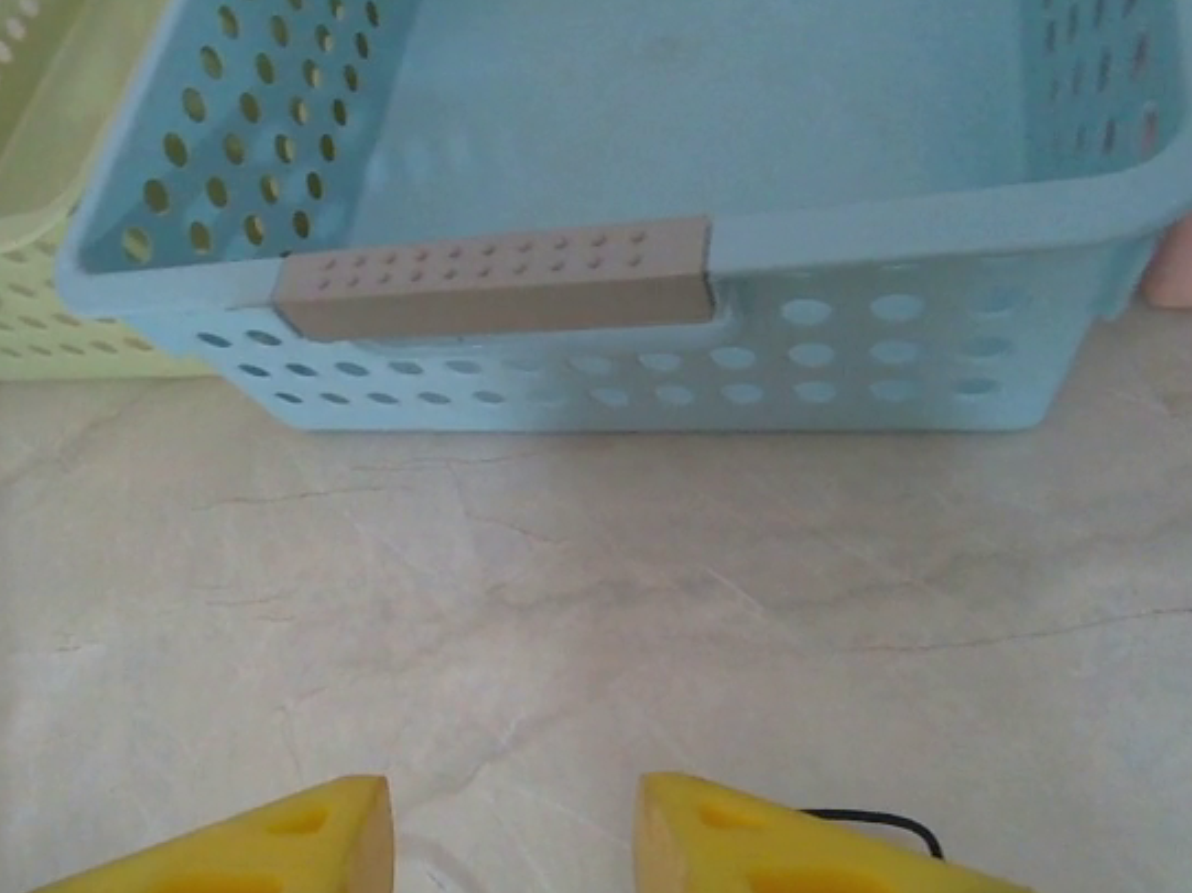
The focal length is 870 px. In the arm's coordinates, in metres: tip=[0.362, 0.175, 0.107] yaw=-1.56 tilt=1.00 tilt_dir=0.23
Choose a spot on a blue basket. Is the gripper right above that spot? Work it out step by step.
Blue basket: at (935, 166)
Where the gripper would land: (668, 885)
Error right in the picture ≈ 0.085 m
Error up in the picture ≈ 0.156 m
Picture right, in the arm's axes = (cos(yaw), sin(yaw)) = (cos(-1.56), sin(-1.56)) = (0.011, -1.000)
Picture up, in the arm's axes = (-sin(yaw), cos(yaw)) = (1.000, 0.011)
Move = error right × picture right + error up × picture up = 0.085 × (0.011, -1.000) + 0.156 × (1.000, 0.011) = (0.157, -0.083) m
Goal = tip + move = (0.362, 0.175) + (0.157, -0.083) = (0.519, 0.092) m
Length of the move = √(0.157² + (-0.083)²) = 0.178 m
Lined up (within 0.02 m)? 0.178 ≥ 0.02, so no
